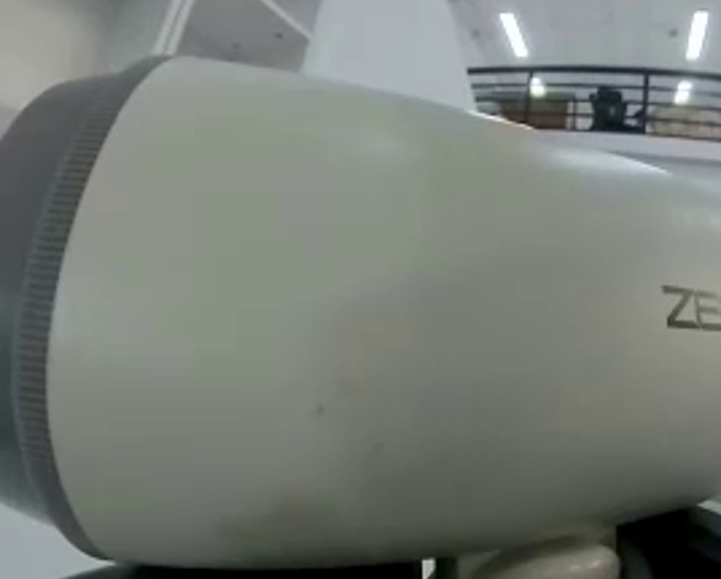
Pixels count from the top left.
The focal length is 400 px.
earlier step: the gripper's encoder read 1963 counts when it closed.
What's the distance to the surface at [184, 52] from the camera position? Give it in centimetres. about 82.2 cm
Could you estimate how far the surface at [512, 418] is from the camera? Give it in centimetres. about 5.8 cm
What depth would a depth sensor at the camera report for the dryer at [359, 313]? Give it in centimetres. about 5.9 cm
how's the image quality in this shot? it's a bit soft and grainy, with fairly dull indoor lighting.
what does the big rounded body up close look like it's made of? smooth plastic
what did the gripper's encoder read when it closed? 1963 counts
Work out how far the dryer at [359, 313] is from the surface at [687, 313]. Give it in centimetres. about 5.9 cm
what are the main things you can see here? hair dryer, railing, ceiling lights
